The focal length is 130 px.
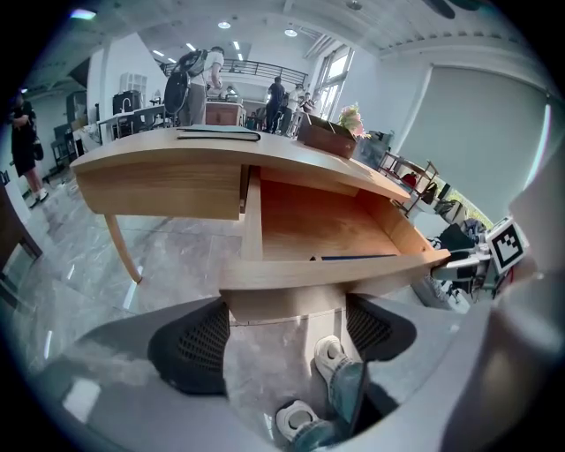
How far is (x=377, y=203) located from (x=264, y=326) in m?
0.494

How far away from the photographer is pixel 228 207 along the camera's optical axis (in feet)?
0.716

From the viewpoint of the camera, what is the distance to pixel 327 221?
0.258 metres

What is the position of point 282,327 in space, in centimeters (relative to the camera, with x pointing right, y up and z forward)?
(-1.7, -31.6, 37.6)

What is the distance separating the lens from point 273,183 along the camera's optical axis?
30.5 centimetres

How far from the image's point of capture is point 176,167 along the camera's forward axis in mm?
143

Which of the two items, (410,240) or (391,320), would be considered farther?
(410,240)

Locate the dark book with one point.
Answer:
(357, 257)

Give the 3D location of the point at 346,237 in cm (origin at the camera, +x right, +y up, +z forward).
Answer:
(11.1, -1.4, 23.9)

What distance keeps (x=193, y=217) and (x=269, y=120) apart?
13.633 feet

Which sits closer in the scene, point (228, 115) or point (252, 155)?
point (252, 155)

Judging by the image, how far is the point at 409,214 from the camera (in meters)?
1.322

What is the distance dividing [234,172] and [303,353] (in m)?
0.505

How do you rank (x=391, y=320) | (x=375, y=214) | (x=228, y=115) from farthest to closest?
(x=228, y=115)
(x=375, y=214)
(x=391, y=320)

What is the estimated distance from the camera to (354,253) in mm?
215

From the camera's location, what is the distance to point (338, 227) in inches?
10.03

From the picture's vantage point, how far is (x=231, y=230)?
0.636m

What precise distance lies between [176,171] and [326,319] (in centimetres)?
57.7
